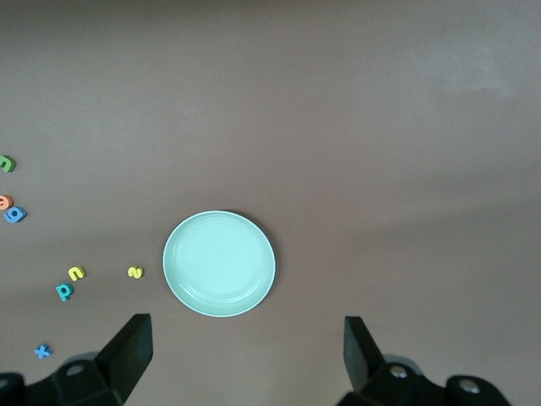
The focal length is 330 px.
[request] What distance is the round mint-green plate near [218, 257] from the robot's fingertips?
A: 437 millimetres
B: 778 millimetres
C: 246 millimetres
[reply] A: 437 millimetres
